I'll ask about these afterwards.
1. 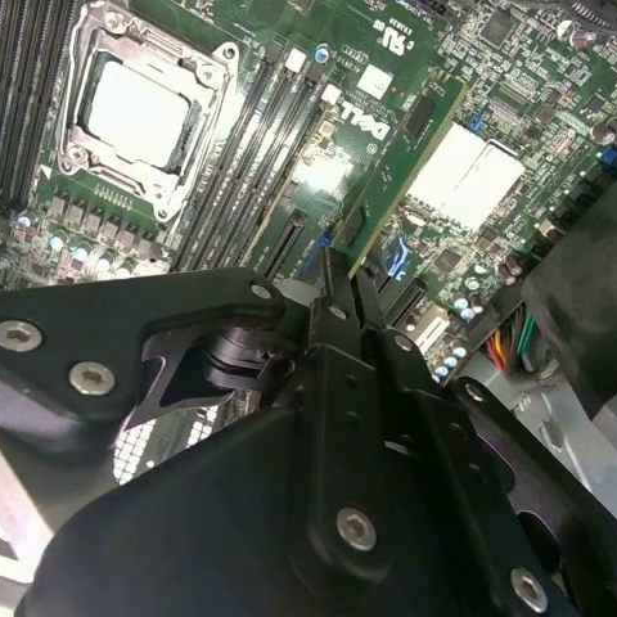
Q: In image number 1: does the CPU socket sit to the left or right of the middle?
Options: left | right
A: left
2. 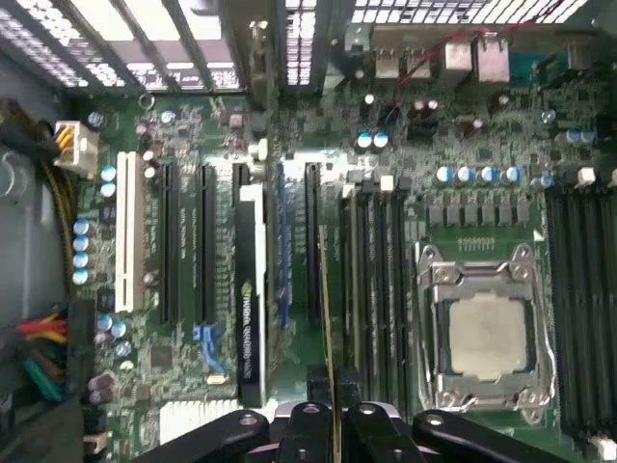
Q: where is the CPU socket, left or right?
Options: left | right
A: right
